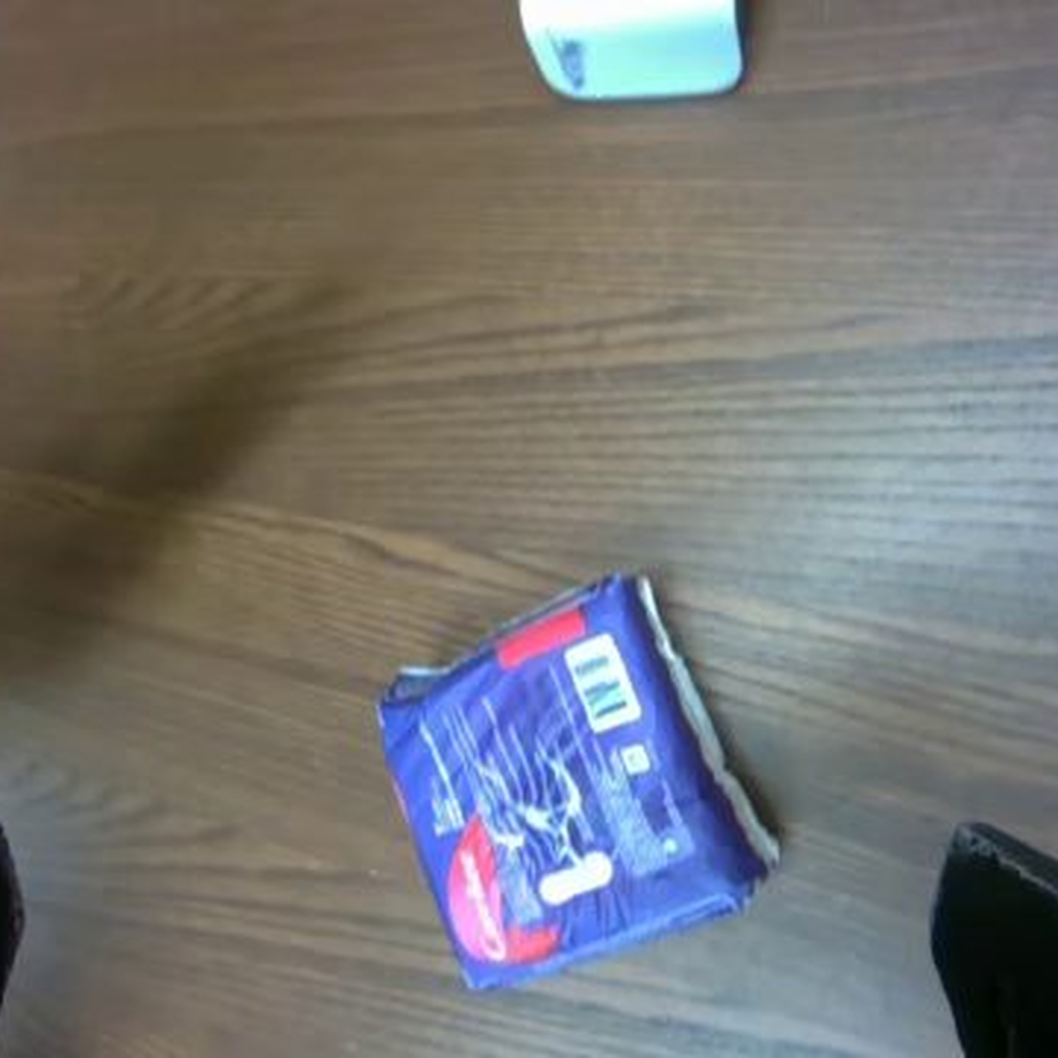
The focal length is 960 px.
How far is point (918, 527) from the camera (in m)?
0.37
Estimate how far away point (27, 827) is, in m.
0.55
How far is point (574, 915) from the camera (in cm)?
35.5
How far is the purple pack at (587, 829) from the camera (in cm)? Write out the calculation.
Actual span ≈ 12.3 cm
Edges: (508, 631), (632, 942)
Apparent span = √((632 - 508)² + (942 - 631)²) = 335 px
Distance from the camera = focal length · actual span / apparent span = 960 · 12.3 / 335 = 35.2 cm
